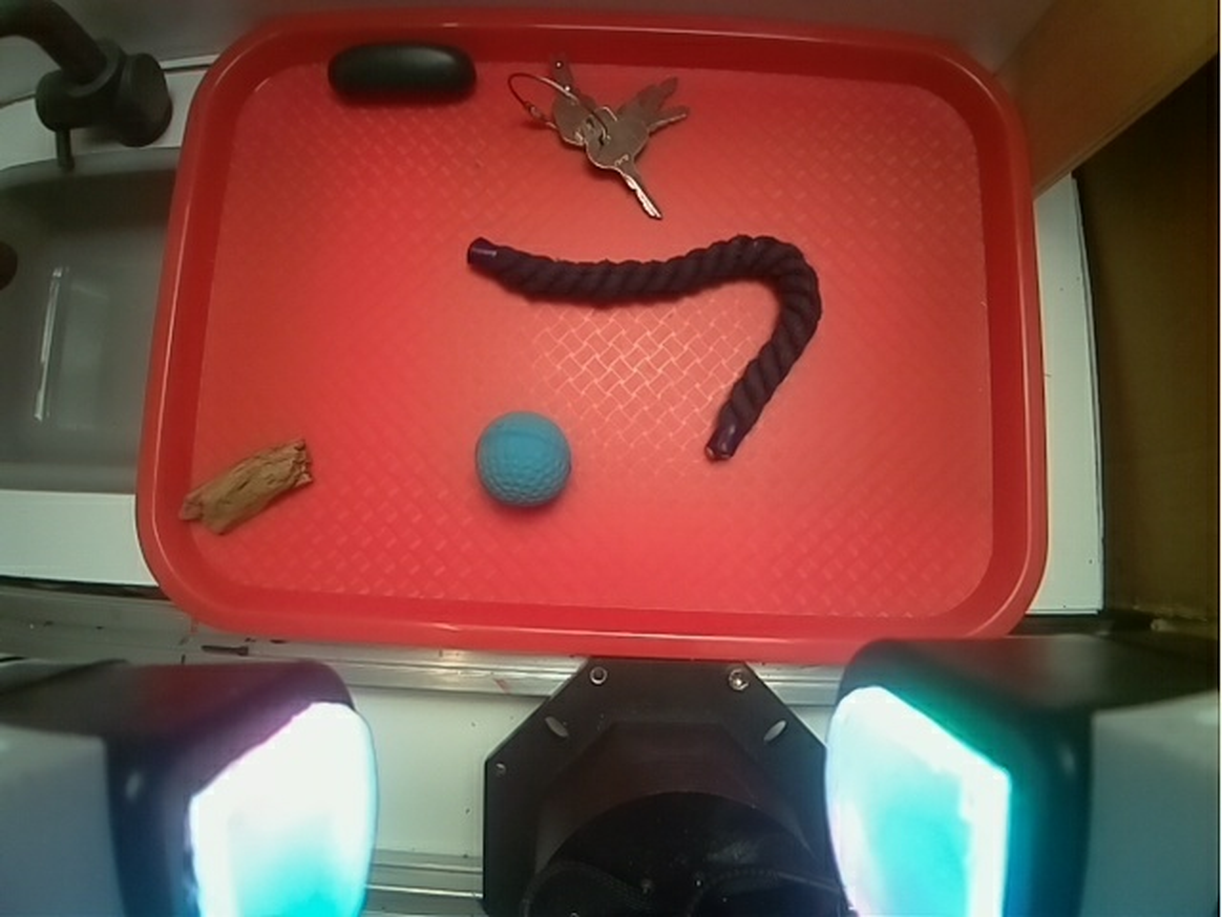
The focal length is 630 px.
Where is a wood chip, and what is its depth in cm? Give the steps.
Position in the image: (247, 488)
Edge pixels: (190, 522), (309, 453)
Apparent size = sqrt((309 - 190)^2 + (522 - 453)^2) = 138 px
Physical size: about 6.8 cm
Depth = focal length * physical size / apparent size = 630 * 6.8 / 138 = 31.0 cm
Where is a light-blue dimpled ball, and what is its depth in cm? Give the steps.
Position in the image: (522, 461)
Edge pixels: (476, 460), (571, 460)
Apparent size = 571 - 476 = 95 px
Physical size: about 4.3 cm
Depth = focal length * physical size / apparent size = 630 * 4.3 / 95 = 28.5 cm
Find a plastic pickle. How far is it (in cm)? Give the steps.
Position in the image: (400, 73)
Edge pixels: (402, 42), (402, 102)
Apparent size = 102 - 42 = 60 px
Physical size: about 2.9 cm
Depth = focal length * physical size / apparent size = 630 * 2.9 / 60 = 30.4 cm
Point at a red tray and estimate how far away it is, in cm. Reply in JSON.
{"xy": [957, 383], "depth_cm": 30.2}
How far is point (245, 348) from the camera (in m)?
0.308
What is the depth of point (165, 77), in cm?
32.7
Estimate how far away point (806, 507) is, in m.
0.297
